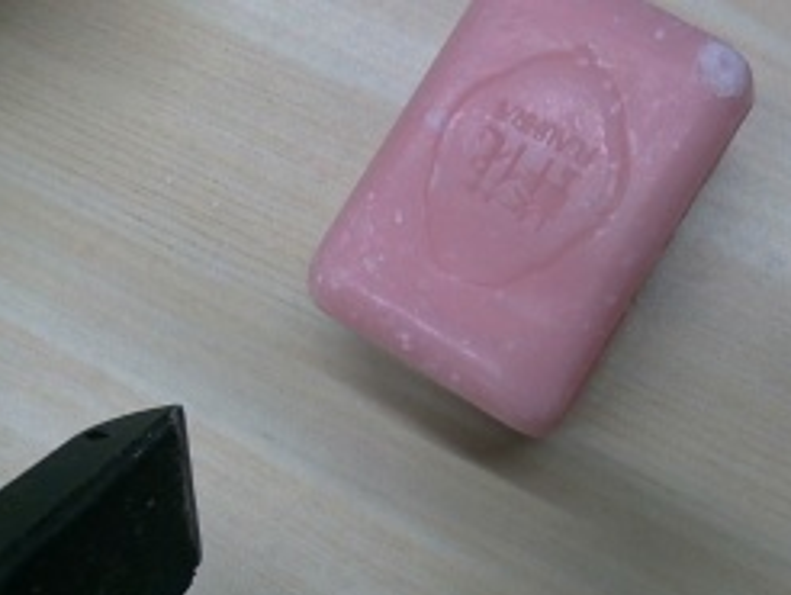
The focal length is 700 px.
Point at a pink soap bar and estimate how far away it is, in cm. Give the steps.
Position in the image: (503, 229)
Opposite edges: (408, 107), (658, 259)
Span in the image = √((658 − 408)² + (259 − 107)²) = 293 px
Physical span ≈ 5.1 cm
Distance = focal length × physical span ÷ span in the image = 700 × 5.1 ÷ 293 = 12.2 cm
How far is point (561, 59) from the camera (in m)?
0.119
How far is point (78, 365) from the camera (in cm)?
15.6
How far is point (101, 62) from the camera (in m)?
0.161
